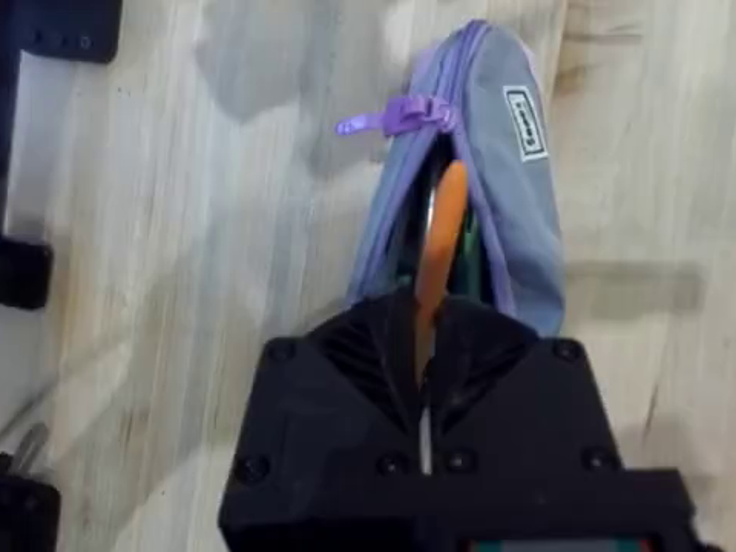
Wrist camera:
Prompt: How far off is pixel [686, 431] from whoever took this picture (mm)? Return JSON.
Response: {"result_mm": 319}

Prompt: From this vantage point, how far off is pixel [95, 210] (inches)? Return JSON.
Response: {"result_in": 15.8}

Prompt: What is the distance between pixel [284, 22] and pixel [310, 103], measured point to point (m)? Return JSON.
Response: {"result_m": 0.055}

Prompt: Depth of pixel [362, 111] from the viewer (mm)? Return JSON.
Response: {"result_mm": 355}

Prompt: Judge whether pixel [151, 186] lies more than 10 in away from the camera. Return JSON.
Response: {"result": true}

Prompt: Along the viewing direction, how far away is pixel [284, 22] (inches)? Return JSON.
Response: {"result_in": 14.3}

